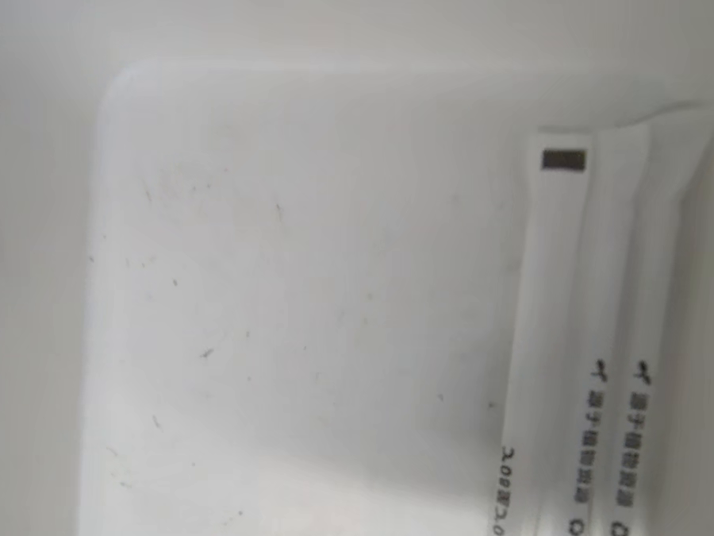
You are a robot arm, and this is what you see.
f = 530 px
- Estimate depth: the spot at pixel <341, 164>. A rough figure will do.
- 150mm.
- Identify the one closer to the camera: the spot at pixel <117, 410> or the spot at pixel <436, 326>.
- The spot at pixel <436, 326>.
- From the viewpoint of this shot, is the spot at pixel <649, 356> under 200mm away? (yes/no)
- Yes.
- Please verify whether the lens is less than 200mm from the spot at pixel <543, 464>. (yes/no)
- Yes.
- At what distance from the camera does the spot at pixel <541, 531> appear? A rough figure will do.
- 127mm.
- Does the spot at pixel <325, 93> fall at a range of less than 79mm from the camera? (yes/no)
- No.
